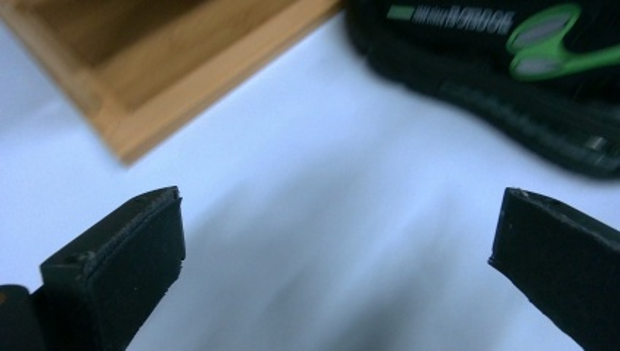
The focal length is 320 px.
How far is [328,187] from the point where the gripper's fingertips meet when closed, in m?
0.05

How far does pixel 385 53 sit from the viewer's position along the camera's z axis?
189 mm

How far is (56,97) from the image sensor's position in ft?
0.65

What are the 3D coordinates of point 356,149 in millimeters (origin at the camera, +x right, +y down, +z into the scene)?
(25, -14, 172)

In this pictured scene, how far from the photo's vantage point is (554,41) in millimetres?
122

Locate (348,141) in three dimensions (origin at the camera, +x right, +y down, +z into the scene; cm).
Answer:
(2.1, -1.9, 17.5)

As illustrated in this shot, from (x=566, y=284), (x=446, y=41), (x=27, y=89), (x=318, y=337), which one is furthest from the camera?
(x=27, y=89)

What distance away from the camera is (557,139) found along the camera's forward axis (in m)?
0.16

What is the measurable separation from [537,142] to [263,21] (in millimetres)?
182

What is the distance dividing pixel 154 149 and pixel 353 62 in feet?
0.43

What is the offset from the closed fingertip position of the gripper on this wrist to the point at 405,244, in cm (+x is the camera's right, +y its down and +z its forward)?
(3.5, 2.5, 3.5)

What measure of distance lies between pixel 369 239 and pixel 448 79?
0.327 ft

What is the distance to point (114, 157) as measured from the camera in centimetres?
17.5

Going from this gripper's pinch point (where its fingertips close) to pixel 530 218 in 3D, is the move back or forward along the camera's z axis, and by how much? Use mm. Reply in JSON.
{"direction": "back", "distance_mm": 40}

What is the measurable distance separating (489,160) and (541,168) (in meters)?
0.03

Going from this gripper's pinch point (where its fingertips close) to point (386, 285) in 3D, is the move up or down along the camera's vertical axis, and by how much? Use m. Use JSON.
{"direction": "down", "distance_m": 0.042}

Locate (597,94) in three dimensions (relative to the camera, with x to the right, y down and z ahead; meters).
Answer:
(0.131, -0.037, 0.143)

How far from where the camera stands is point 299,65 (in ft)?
0.66

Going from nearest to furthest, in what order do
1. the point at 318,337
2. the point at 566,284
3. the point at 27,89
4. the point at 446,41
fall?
the point at 566,284
the point at 318,337
the point at 446,41
the point at 27,89

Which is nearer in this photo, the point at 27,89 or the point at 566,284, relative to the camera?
the point at 566,284

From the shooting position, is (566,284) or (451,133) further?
(451,133)

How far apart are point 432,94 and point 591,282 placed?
0.14 meters

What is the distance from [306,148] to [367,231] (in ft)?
0.18

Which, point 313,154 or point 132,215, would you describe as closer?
point 132,215

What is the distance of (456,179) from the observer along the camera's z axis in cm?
16.3

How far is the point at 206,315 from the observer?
0.452 ft

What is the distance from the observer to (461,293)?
13.8 centimetres
